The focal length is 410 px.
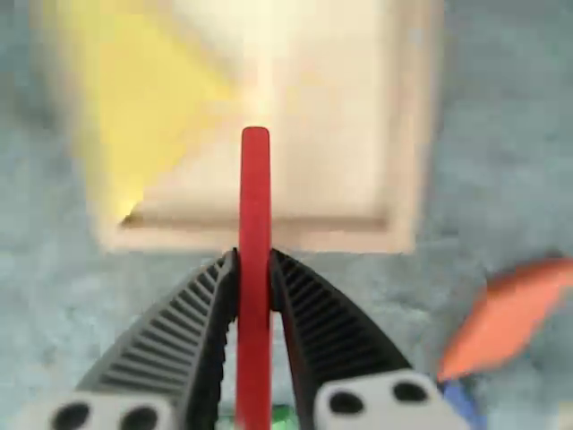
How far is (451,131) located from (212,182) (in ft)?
0.28

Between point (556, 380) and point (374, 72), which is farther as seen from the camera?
point (556, 380)

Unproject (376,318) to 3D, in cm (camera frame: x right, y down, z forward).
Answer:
(4.4, 4.8, 18.0)

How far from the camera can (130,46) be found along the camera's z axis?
124 mm

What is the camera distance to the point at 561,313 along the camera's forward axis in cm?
17.7

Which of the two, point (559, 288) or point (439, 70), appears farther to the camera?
point (559, 288)

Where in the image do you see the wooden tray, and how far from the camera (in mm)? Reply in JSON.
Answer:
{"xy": [414, 125], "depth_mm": 134}

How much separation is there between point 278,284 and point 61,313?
120 mm

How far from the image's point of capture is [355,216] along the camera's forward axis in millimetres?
156

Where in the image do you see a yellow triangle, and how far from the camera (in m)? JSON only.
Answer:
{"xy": [134, 98], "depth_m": 0.131}

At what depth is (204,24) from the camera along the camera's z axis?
12.3 centimetres

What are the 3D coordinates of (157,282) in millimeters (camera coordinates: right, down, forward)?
(-51, 30, 171)

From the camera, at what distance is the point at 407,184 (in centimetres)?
14.6

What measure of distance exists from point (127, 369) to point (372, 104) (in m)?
0.11

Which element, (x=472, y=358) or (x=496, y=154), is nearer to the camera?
(x=496, y=154)

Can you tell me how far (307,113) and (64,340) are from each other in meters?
0.15

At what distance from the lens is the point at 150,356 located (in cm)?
8.5

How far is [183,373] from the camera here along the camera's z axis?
0.08 metres

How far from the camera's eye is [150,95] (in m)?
0.13
